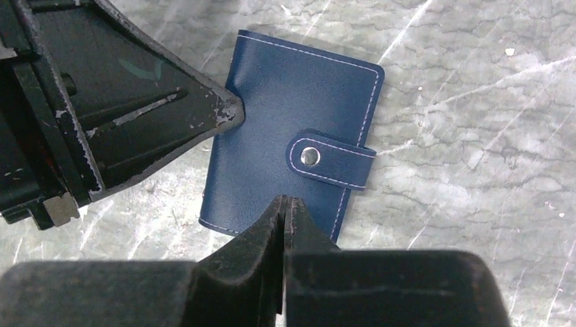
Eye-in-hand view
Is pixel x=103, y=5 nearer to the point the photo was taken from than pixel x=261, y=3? yes
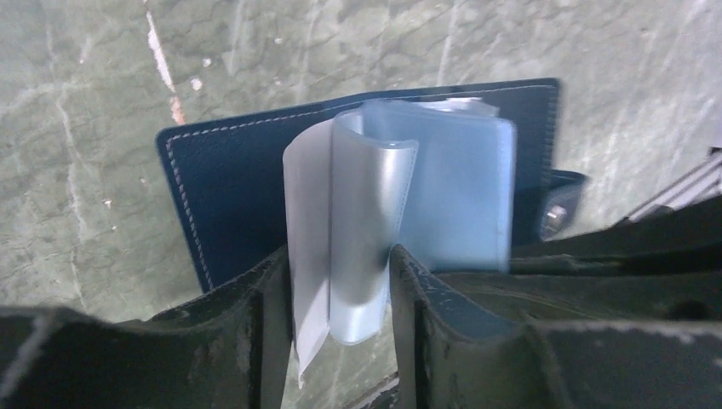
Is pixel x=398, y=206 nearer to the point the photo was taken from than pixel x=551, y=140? yes
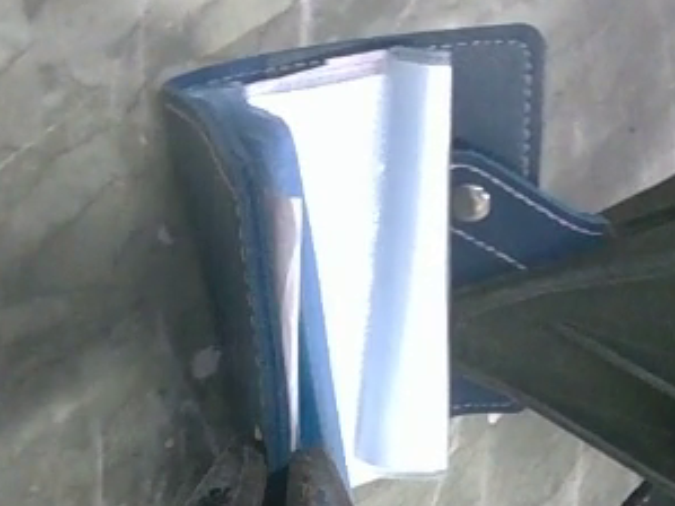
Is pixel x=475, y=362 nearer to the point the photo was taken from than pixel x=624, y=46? yes
